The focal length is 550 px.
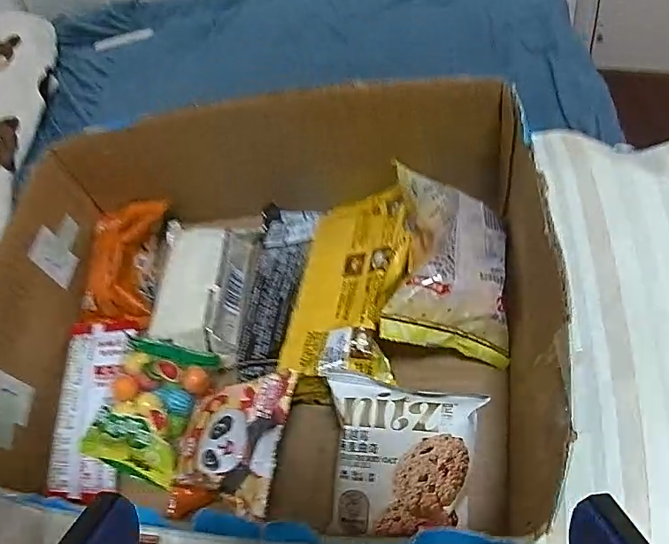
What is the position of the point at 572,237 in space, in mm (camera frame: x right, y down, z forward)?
(153, -25, 332)

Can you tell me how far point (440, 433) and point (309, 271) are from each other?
0.129 m

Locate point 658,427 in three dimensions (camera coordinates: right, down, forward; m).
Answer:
(0.179, 0.081, 0.255)

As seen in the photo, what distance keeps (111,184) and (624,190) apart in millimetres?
371

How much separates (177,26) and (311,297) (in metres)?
1.234

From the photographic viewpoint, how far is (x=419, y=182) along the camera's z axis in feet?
1.018

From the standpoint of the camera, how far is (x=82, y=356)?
0.363 metres

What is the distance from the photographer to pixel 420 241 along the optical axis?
31.4 cm

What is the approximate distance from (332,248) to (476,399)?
0.130 meters

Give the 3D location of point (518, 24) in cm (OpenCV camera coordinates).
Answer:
(38.2, -54.2, 104.2)

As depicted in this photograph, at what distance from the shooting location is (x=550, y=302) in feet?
0.740

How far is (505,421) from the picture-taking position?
285 millimetres

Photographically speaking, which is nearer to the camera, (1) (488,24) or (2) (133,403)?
(2) (133,403)

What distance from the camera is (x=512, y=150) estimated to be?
0.963 feet

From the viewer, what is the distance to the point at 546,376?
0.217 metres

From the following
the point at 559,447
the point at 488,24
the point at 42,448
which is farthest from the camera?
the point at 488,24

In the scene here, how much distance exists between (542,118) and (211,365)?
775 mm

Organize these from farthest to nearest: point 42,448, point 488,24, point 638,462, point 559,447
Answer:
point 488,24 > point 42,448 > point 638,462 > point 559,447

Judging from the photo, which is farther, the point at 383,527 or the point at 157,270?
the point at 157,270

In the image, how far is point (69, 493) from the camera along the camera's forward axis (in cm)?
30.9

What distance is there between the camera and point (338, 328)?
0.292m

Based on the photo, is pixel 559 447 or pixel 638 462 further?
pixel 638 462

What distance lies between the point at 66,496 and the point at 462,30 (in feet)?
3.608
